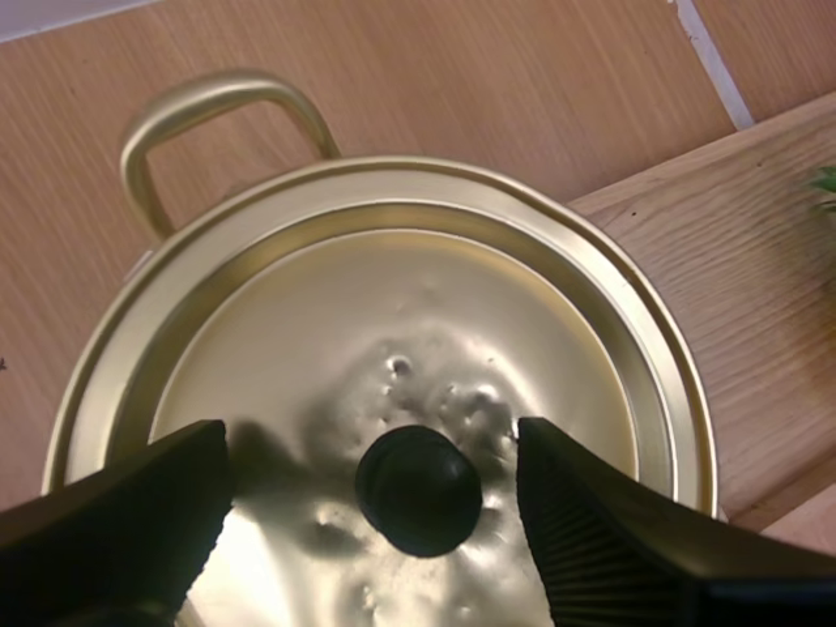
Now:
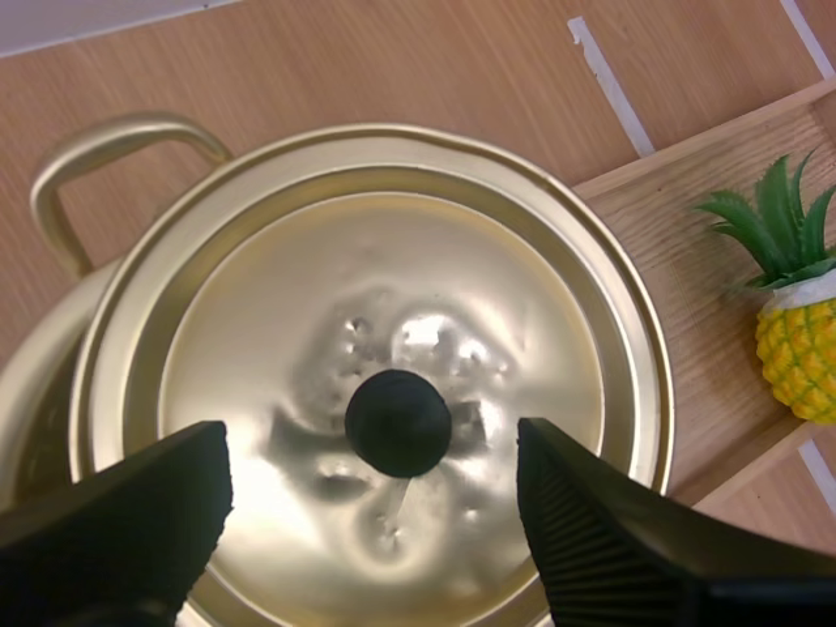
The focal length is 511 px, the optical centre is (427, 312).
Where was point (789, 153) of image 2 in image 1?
out of view
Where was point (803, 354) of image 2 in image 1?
out of view
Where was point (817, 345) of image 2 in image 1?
out of view
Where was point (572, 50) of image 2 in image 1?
[665, 10]
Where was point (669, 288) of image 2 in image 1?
[767, 273]
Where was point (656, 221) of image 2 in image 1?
[754, 199]
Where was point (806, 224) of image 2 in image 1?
out of view
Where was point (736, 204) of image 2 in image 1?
out of view
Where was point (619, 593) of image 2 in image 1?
on the gripper
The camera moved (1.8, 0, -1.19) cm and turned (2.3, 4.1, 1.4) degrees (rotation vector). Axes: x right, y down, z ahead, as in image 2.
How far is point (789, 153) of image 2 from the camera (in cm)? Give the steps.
Same point in image 1: out of view, so can't triangulate
Estimated depth: about 30.1 cm
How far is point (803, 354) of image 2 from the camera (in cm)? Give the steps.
Same point in image 1: out of view, so can't triangulate
Estimated depth: about 22.7 cm
